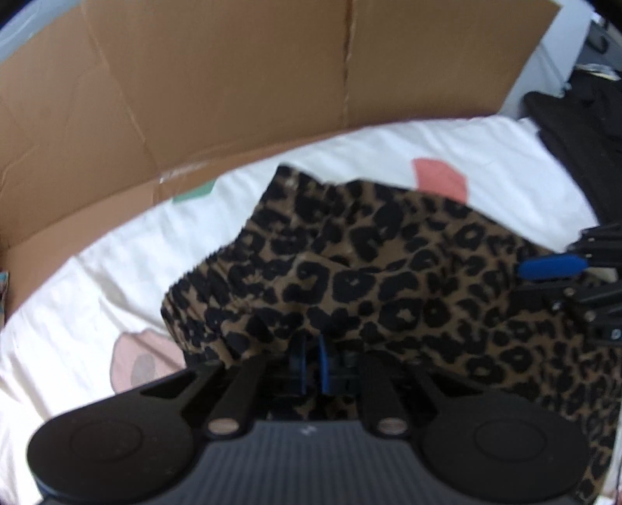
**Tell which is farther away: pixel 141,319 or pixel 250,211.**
Pixel 250,211

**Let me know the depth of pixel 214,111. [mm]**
223 mm

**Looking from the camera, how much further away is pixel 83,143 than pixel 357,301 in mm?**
56 mm

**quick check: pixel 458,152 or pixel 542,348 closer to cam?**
Pixel 542,348

